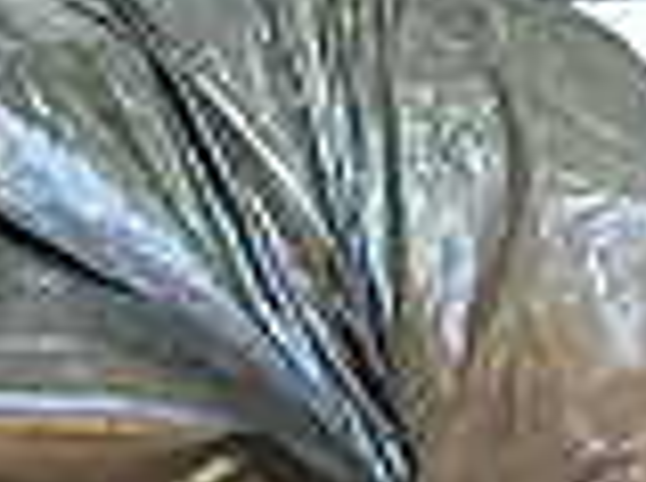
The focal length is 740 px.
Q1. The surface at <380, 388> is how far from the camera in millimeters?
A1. 122

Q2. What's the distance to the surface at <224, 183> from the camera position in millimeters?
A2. 125

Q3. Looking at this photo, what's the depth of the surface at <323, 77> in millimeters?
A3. 140

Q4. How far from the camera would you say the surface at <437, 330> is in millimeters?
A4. 124

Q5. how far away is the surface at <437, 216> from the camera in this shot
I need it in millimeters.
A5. 131

